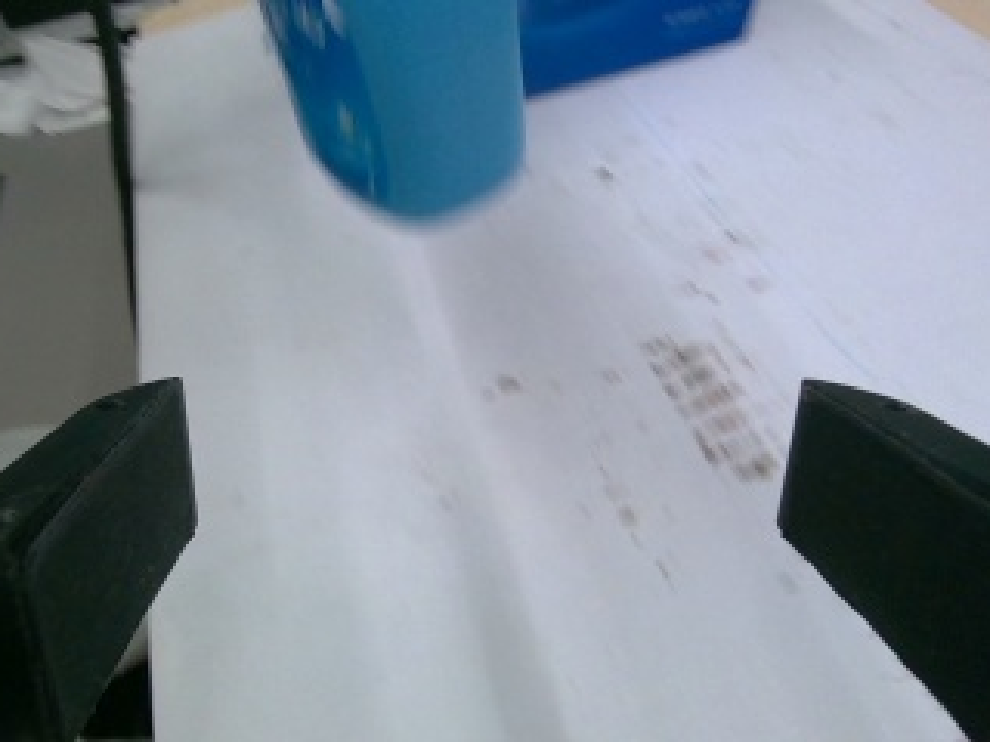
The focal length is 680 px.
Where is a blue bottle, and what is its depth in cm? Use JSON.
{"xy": [397, 66], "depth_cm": 11.8}
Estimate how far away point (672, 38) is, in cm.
40.1
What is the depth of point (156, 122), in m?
0.450
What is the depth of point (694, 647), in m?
0.224
